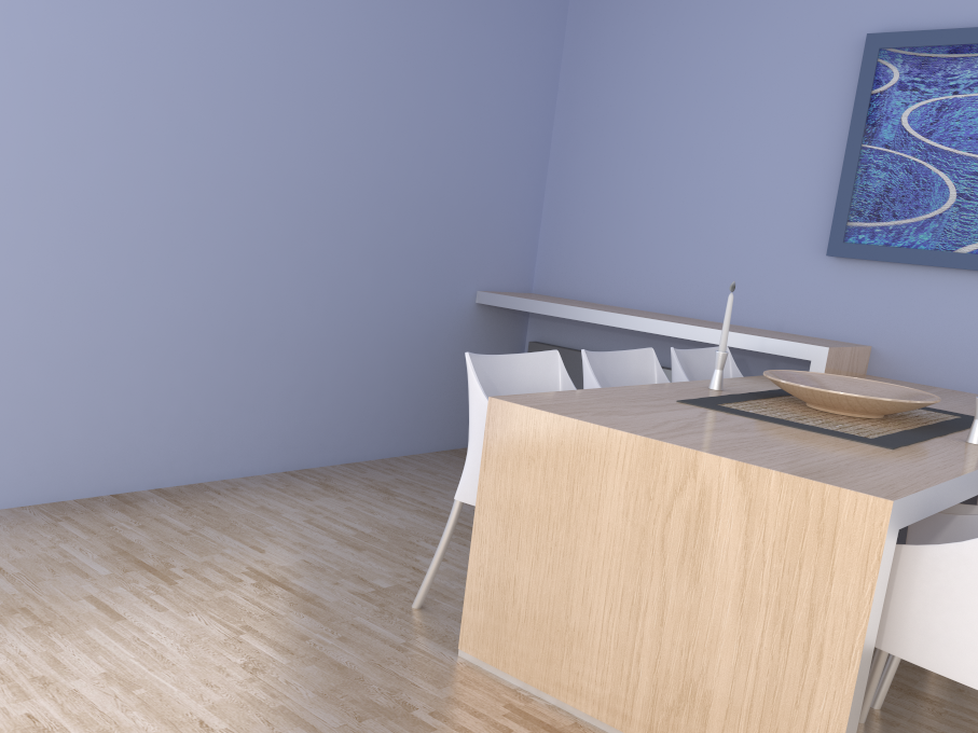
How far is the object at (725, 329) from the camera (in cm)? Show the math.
Opposite edges: (734, 283), (712, 390)
Physical span ≈ 34.6 cm
Apparent span = √((734 - 712)² + (390 - 283)²) = 109 px
Focal length ≈ 960 px
Distance = focal length · physical span / apparent span = 960 · 34.6 / 109 = 304.7 cm
